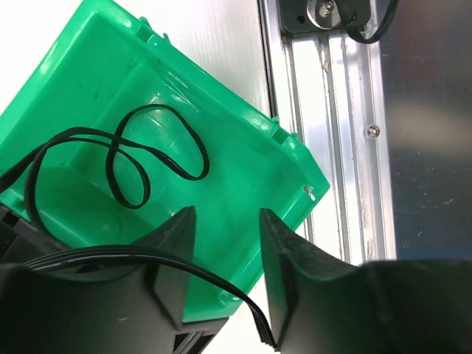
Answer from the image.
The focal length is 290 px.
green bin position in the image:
<243, 169>
